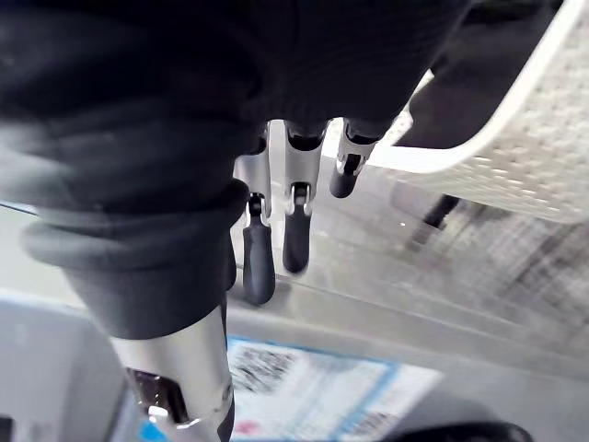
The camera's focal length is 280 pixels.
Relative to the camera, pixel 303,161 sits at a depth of 4.9 inches.
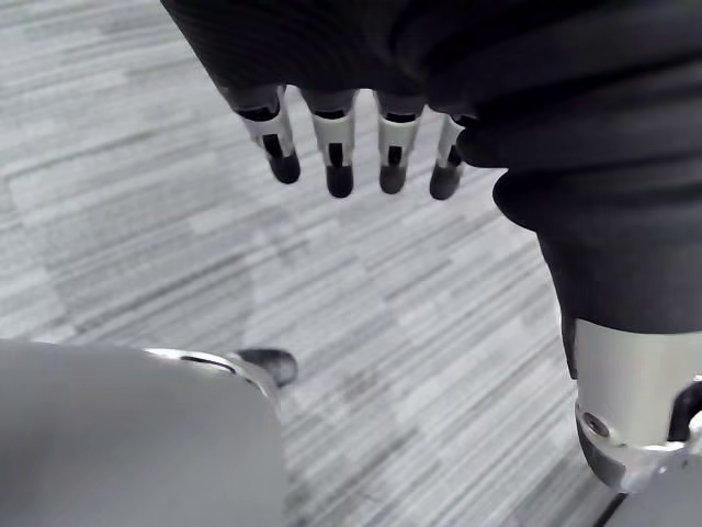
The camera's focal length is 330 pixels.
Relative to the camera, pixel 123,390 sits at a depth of 6.2 inches.
